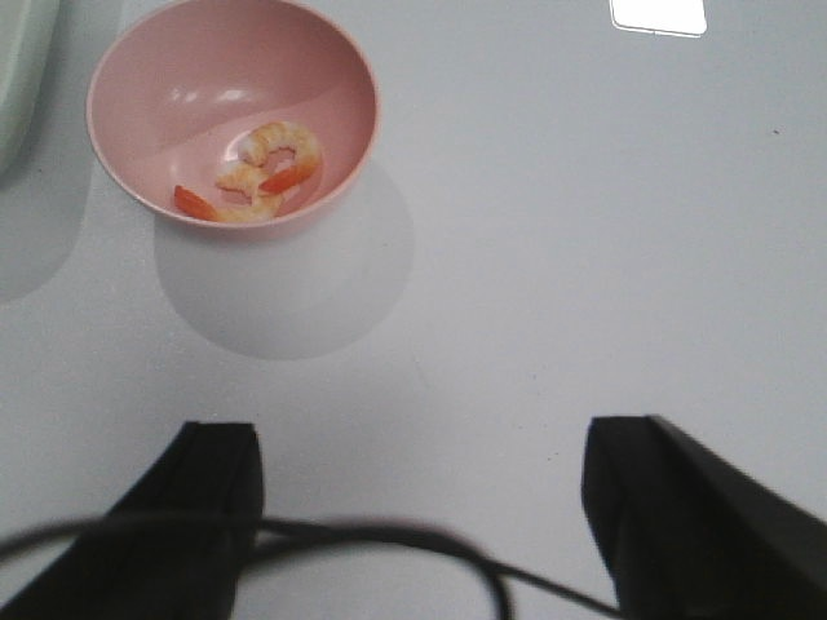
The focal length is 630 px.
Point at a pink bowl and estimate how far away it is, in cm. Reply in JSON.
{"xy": [208, 70], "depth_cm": 34.2}
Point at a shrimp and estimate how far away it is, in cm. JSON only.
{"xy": [282, 134], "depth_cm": 35.0}
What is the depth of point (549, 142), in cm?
38.8
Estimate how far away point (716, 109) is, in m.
0.413
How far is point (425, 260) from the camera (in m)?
0.349
